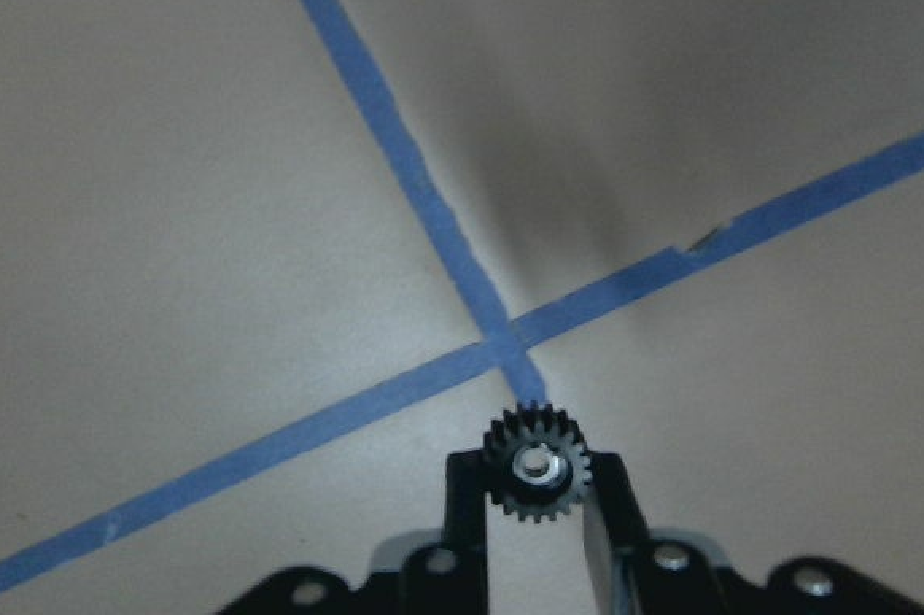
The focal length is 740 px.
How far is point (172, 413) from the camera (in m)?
0.220
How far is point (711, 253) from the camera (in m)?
0.201
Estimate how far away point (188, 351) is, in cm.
21.5
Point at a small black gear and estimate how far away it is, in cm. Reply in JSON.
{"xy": [533, 448], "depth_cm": 14.7}
